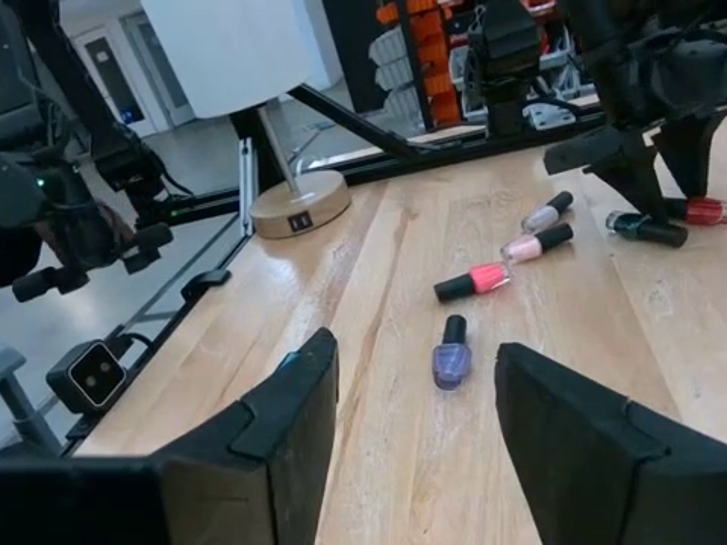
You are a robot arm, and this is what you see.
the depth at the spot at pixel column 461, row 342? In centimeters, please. About 34.2 cm.
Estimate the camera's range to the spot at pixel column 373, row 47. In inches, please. Around 104.8 in.
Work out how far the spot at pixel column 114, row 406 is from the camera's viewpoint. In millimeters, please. Depth: 420 mm.
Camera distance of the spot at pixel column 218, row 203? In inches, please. Looks like 32.0 in.
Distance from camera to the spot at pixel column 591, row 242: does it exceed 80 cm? no
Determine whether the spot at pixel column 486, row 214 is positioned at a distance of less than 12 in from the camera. no
